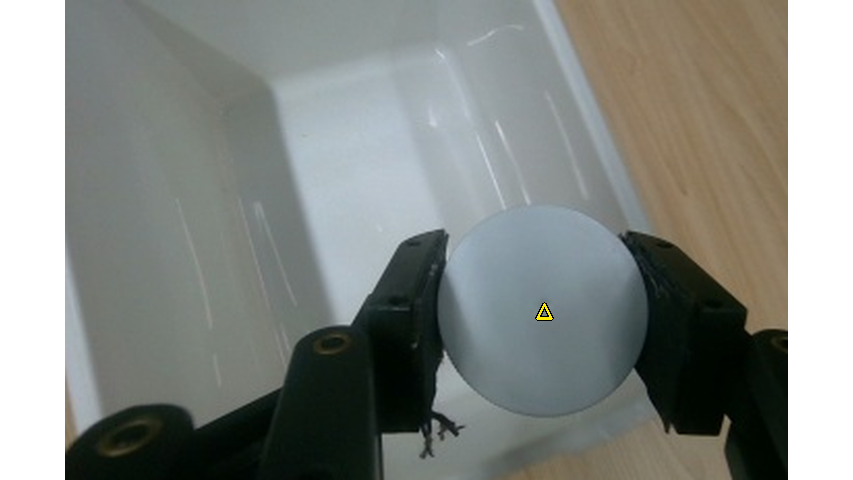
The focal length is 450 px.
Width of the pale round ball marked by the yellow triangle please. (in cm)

4.0 cm or so.

